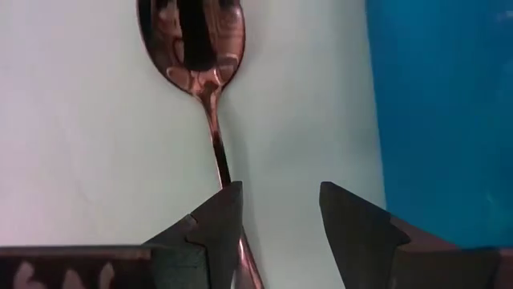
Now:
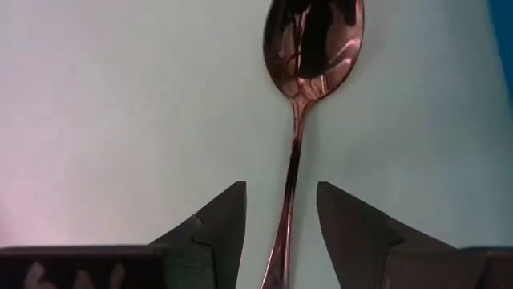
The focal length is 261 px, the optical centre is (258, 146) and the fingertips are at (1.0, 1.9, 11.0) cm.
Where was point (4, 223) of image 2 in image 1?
out of view
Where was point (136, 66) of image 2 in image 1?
out of view
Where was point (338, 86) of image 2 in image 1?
[233, 75]
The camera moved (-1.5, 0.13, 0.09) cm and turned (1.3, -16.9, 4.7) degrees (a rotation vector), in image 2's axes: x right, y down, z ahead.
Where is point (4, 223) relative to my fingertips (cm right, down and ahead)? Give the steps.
In image 1: out of view, so can't triangulate
Depth by eye ≈ 14.4 cm
Right of the camera ≈ -14.2 cm
Down from the camera ≈ 4.3 cm
Offset = (right, down, depth) - fingertips = (-14.2, 4.3, 14.4) - (1.0, 1.9, 11.0) = (-15.2, 2.4, 3.4) cm
Between the fingers? no
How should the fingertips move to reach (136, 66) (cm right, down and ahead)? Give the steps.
In image 1: out of view, so can't triangulate
Depth by eye ≈ 12.5 cm
Right of the camera = (x - centre x) × depth / focal length = (136 - 258) × 12.5 / 261 = -5.8 cm
Down from the camera = (y - centre y) × depth / focal length = (66 - 146) × 12.5 / 261 = -3.8 cm
Offset = (right, down, depth) - fingertips = (-5.8, -3.8, 12.5) - (1.0, 1.9, 11.0) = (-6.8, -5.7, 1.5) cm
Between the fingers? no
